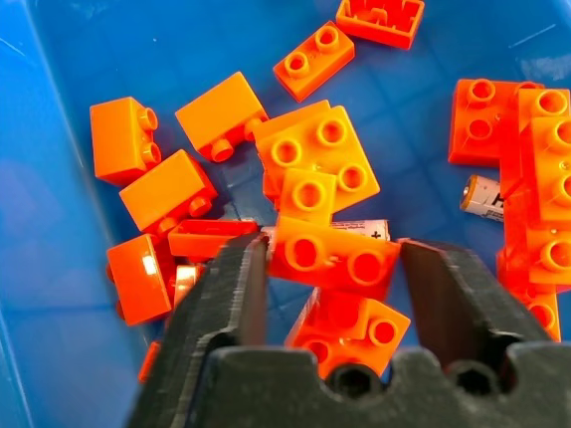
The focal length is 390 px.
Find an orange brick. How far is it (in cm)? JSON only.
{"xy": [326, 52], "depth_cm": 14.8}
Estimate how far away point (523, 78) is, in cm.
14.6
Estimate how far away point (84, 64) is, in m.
0.175
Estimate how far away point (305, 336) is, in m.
0.121
